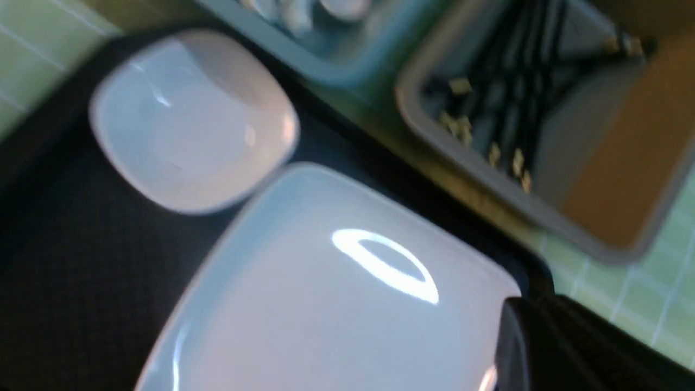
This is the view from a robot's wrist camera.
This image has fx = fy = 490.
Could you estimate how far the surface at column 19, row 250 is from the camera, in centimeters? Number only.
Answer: 34.1
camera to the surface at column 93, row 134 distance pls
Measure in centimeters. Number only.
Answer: 35.9
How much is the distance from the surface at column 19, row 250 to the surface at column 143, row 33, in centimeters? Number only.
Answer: 18.3
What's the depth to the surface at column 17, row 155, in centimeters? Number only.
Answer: 33.7
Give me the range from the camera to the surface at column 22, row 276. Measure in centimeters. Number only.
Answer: 33.8
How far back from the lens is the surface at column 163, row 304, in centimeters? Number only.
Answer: 35.5
